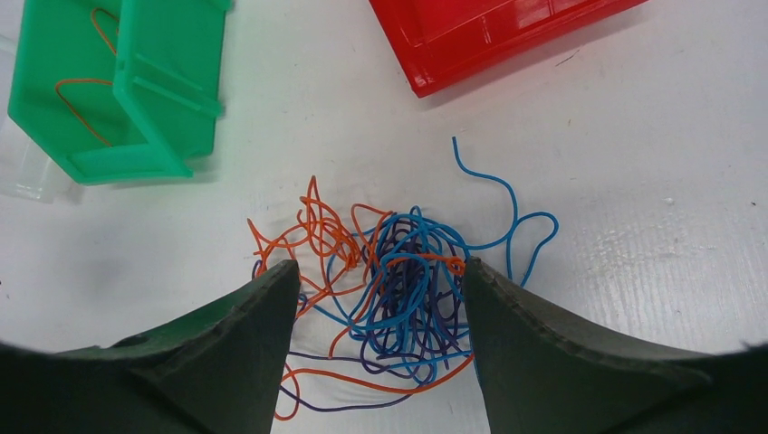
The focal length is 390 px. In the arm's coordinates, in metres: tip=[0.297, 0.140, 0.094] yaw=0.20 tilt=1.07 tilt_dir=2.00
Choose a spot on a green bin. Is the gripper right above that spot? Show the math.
Green bin: at (150, 113)
Going straight down, the gripper lands at: (430, 270)
Error right in the picture ≈ -0.166 m
Error up in the picture ≈ 0.098 m
Picture right, in the arm's axes = (cos(yaw), sin(yaw)) = (cos(0.20), sin(0.20)) = (0.980, 0.199)
Picture up, in the arm's axes = (-sin(yaw), cos(yaw)) = (-0.199, 0.980)
Move = error right * picture right + error up * picture up = -0.166 * (0.980, 0.199) + 0.098 * (-0.199, 0.980) = (-0.182, 0.063) m
New position = tip + move = (0.297, 0.140) + (-0.182, 0.063) = (0.115, 0.203) m
Length of the move = sqrt((-0.182)^2 + 0.063^2) = 0.193 m
Lined up (within 0.02 m)? 0.193 >= 0.02, so no
